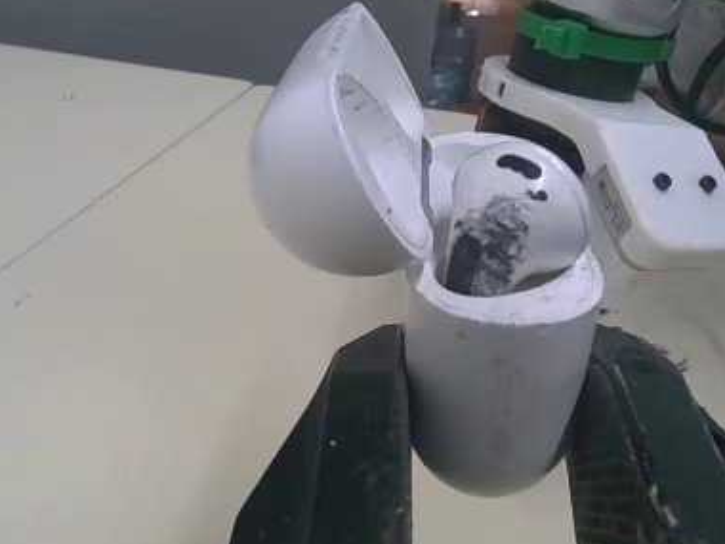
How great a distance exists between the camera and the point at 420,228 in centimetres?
7.4

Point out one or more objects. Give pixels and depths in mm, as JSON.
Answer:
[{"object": "case", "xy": [498, 380], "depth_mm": 72}]

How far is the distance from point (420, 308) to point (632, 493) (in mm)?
26

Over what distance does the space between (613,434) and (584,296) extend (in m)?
0.01

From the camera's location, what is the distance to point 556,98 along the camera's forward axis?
0.23 metres

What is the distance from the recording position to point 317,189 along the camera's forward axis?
0.232 ft

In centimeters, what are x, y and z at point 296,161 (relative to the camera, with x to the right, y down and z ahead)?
(-0.6, -1.0, 7.1)

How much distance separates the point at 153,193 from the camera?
1.425 feet

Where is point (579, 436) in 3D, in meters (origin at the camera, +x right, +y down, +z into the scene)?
(0.023, 0.017, 0.079)

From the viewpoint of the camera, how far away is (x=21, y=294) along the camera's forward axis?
1.071 ft

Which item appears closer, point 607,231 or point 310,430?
point 310,430

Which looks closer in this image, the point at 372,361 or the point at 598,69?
the point at 372,361

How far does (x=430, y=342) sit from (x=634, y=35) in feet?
0.63

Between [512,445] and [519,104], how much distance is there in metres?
0.19

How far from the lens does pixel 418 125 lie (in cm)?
8.7

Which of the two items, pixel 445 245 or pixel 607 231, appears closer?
pixel 445 245

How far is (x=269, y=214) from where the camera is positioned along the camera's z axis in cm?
7.4

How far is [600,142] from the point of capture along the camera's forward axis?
214mm
